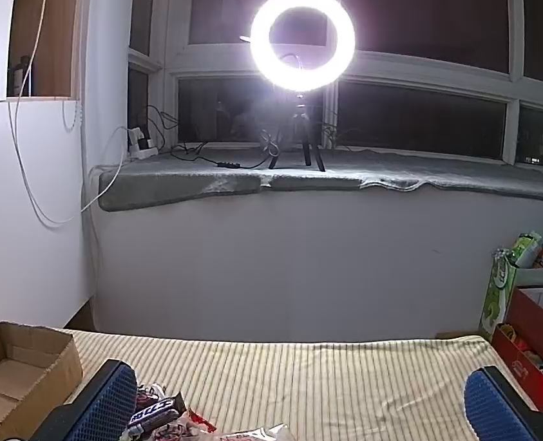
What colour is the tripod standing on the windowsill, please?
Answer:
Black
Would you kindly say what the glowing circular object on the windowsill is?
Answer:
A ring light
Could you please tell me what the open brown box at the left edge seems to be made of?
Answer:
Cardboard
Range to the striped yellow cloth at column 391, row 425 in centimeters?
Answer:
39.3 centimetres
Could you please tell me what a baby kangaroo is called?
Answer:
A joey
Distance between the spot at column 509, row 276 and the striped yellow cloth at column 391, row 425 please
[centimeters]
Answer:
70.6 centimetres
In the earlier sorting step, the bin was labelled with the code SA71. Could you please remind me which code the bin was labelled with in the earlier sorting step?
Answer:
The bin was labelled with the code SA71.
How far away does the spot at column 509, row 276 sit from the point where this was shot in centimeters?
Answer:
89.6 centimetres
